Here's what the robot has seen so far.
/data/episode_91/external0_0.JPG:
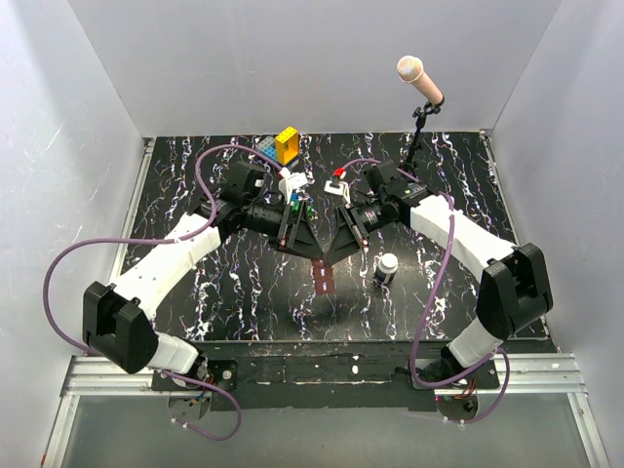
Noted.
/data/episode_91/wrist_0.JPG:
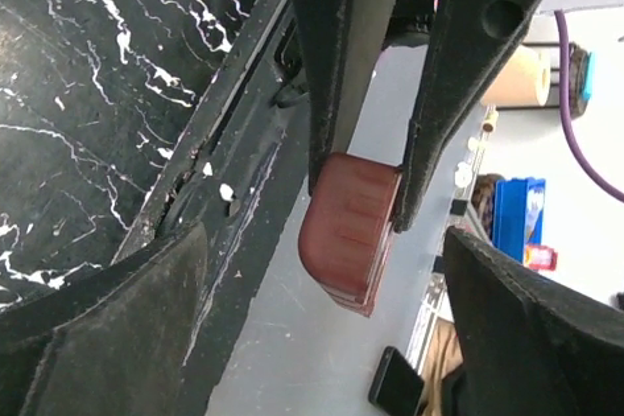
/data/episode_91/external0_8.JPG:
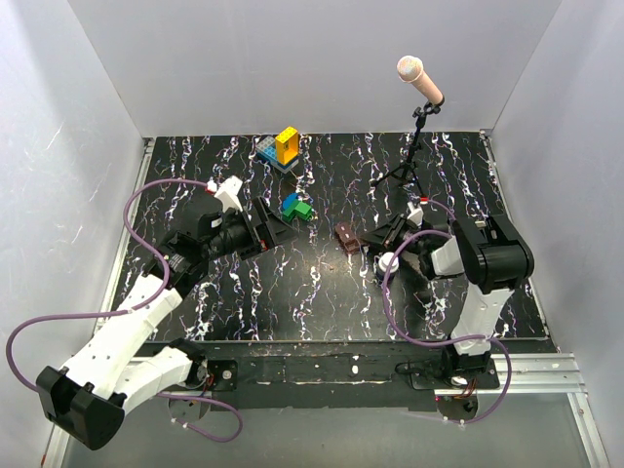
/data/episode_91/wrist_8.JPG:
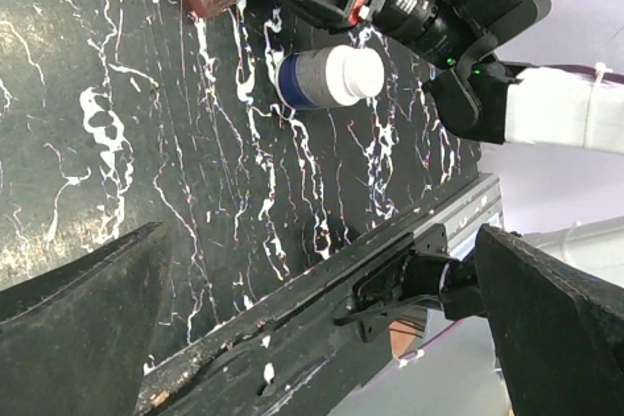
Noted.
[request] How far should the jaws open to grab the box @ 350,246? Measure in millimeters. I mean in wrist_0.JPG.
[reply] 25 millimeters
